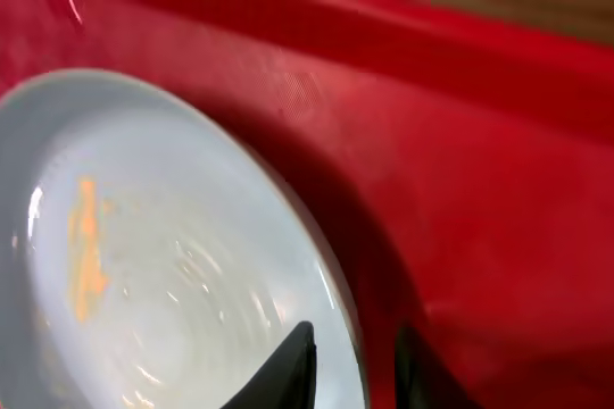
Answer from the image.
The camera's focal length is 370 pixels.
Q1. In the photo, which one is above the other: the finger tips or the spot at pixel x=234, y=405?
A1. the finger tips

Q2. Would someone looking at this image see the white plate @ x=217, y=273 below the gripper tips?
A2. no

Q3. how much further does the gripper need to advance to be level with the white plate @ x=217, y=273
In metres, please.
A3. 0.029 m

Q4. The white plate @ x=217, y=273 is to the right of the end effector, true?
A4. no

